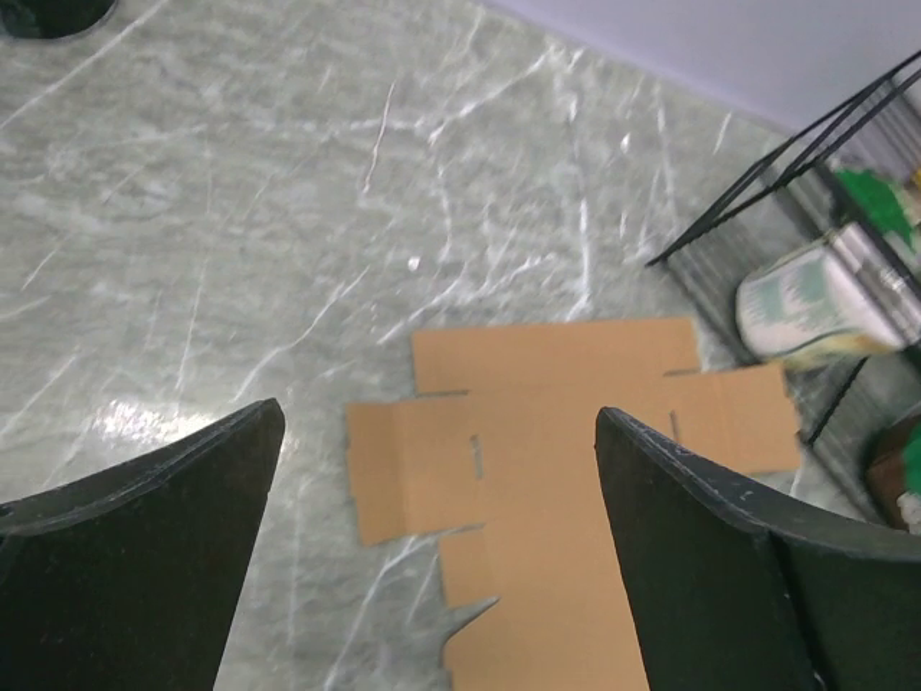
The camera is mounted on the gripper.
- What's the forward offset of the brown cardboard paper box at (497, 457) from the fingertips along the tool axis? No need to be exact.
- 118 mm
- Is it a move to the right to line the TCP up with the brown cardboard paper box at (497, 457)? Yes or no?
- Yes
